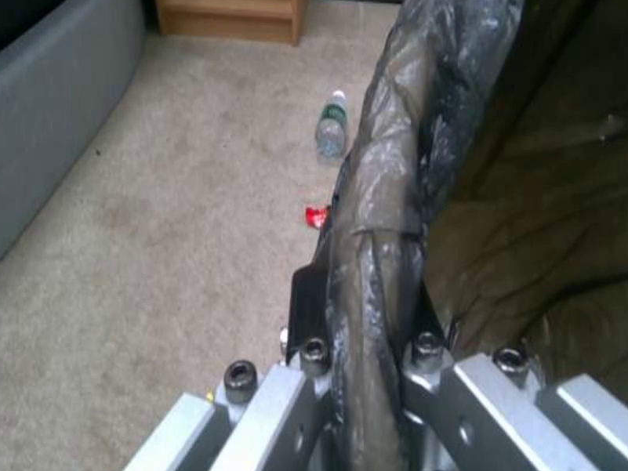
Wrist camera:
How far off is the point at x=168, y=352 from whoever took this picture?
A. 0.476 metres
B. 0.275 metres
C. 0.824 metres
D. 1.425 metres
A. 0.476 metres
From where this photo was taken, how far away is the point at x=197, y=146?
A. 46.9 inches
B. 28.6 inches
B. 28.6 inches
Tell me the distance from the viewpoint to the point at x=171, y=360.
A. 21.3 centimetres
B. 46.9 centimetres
B. 46.9 centimetres
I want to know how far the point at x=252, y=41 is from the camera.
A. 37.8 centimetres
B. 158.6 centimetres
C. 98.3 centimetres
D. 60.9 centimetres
C. 98.3 centimetres
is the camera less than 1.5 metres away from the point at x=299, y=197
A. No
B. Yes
B. Yes
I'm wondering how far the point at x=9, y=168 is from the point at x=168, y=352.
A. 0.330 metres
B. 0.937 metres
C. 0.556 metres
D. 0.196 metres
A. 0.330 metres
